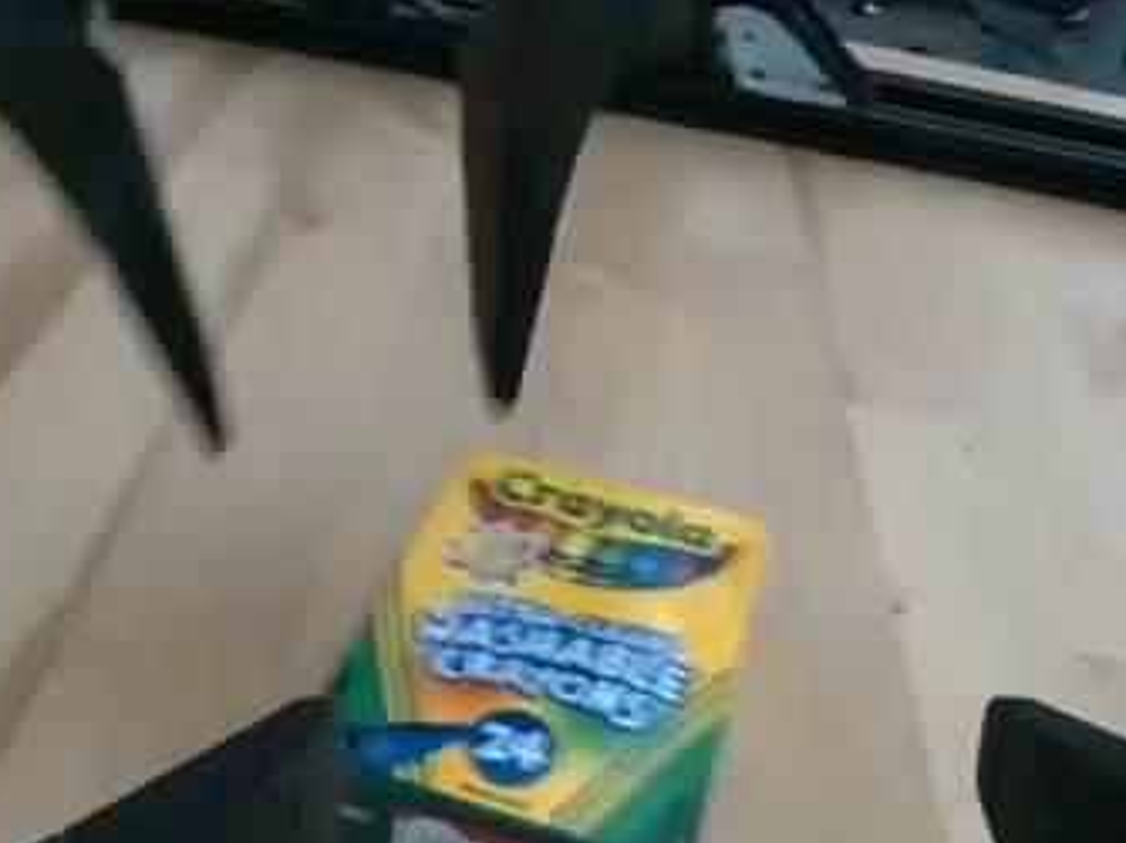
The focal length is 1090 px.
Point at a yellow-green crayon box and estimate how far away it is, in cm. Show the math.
Pixel: (551, 699)
Opposite edges: (349, 648), (720, 746)
Apparent size = √((720 - 349)² + (746 - 648)²) = 384 px
Physical size ≈ 6.9 cm
Distance from the camera = focal length · physical size / apparent size = 1090 · 6.9 / 384 = 19.6 cm
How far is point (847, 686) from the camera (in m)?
0.25
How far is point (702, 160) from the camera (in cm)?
46.7
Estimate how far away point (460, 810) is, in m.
0.18
